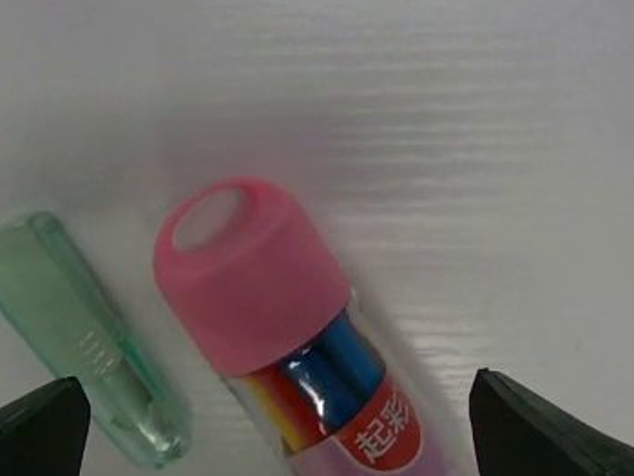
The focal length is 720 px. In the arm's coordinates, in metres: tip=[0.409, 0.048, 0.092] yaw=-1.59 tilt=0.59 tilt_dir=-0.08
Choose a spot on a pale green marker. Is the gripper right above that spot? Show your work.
Pale green marker: pixel (28, 265)
Where the gripper would land: (277, 346)
Offset right in the image ≈ -0.067 m
Offset up in the image ≈ 0.015 m
Image right, in the arm's axes = (cos(yaw), sin(yaw)) = (cos(-1.59), sin(-1.59)) = (-0.019, -1.000)
Image up, in the arm's axes = (-sin(yaw), cos(yaw)) = (1.000, -0.019)
Move = offset right × image right + offset up × image up = -0.067 × (-0.019, -1.000) + 0.015 × (1.000, -0.019) = (0.016, 0.067) m
Target = tip + move = (0.409, 0.048) + (0.016, 0.067) = (0.425, 0.115) m
Distance to move = √(0.016² + 0.067²) = 0.069 m
Lined up (within 0.02 m)? 0.069 ≥ 0.02, so no
